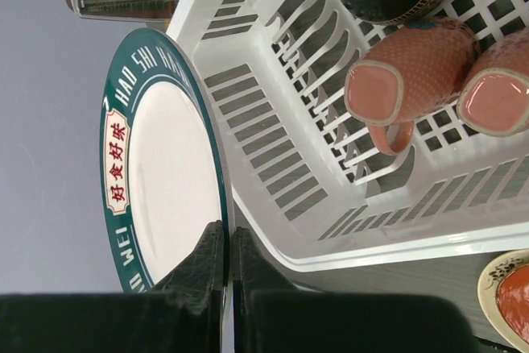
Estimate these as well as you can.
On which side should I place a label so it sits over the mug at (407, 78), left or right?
right
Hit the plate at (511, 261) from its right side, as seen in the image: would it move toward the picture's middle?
yes
